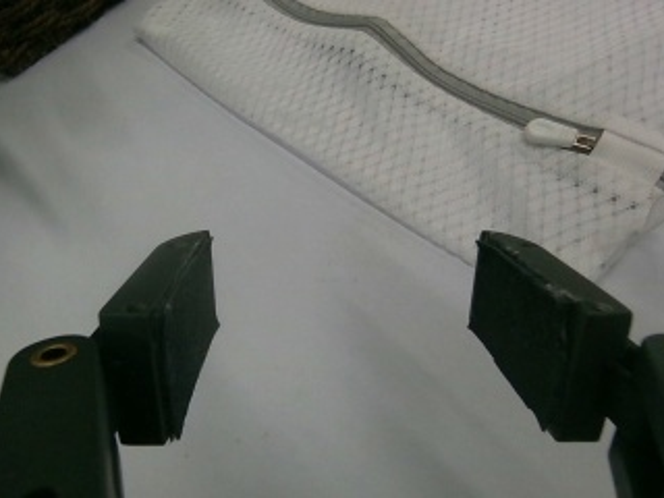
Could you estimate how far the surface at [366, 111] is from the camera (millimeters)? approx. 215 mm
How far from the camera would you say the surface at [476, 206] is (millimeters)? approx. 183 mm
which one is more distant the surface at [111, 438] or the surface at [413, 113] the surface at [413, 113]
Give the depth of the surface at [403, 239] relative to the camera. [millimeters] approx. 181 mm
